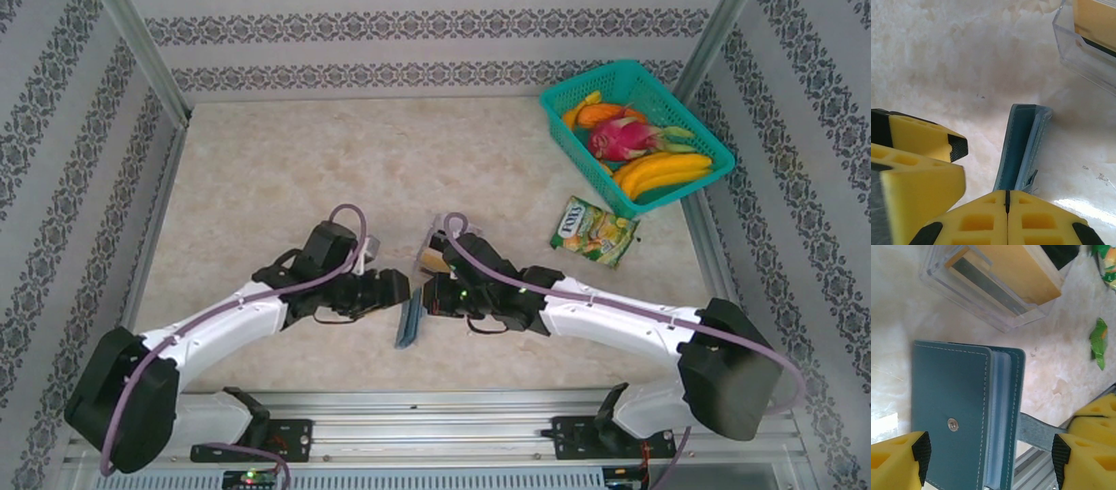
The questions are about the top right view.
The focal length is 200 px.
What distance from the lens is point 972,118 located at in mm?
256

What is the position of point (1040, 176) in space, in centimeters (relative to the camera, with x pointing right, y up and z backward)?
(4.7, -5.4, -19.7)

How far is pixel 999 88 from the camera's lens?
0.23 meters

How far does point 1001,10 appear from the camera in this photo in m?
0.23

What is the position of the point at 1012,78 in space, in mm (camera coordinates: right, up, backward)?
(21, 48, -217)

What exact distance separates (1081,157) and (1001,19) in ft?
0.56

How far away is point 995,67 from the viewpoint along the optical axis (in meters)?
0.23

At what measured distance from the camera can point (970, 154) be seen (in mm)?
258

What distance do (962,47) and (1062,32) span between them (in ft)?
0.45

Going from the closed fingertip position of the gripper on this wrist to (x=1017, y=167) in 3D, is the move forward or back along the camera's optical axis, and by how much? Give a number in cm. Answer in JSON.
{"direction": "forward", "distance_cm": 8.4}

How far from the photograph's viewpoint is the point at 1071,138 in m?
0.18

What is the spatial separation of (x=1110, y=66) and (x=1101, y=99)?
2.8 cm

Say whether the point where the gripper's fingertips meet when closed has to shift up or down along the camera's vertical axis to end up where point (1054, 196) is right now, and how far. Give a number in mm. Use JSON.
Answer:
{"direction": "down", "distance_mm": 34}

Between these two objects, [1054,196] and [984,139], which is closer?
[1054,196]

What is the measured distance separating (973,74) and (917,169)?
188 mm

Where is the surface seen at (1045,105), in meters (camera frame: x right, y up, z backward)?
(0.051, 0.016, -0.192)

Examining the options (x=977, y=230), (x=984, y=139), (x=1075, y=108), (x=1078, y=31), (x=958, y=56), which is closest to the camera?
(x=977, y=230)

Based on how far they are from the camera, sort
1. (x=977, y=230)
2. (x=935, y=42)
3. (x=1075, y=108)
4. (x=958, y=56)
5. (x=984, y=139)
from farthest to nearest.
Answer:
1. (x=935, y=42)
2. (x=958, y=56)
3. (x=984, y=139)
4. (x=1075, y=108)
5. (x=977, y=230)

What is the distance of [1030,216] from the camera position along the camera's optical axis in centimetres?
7.0

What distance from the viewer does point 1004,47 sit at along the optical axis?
0.22 m

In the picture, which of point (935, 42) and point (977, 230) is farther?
point (935, 42)

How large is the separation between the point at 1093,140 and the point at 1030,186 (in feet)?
0.25

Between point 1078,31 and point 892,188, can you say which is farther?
point 1078,31

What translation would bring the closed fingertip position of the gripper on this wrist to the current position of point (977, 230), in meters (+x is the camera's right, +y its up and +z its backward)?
(-0.013, -0.002, 0.020)

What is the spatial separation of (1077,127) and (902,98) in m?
0.31

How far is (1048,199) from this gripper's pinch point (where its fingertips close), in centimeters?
11.6

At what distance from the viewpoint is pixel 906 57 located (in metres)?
0.36
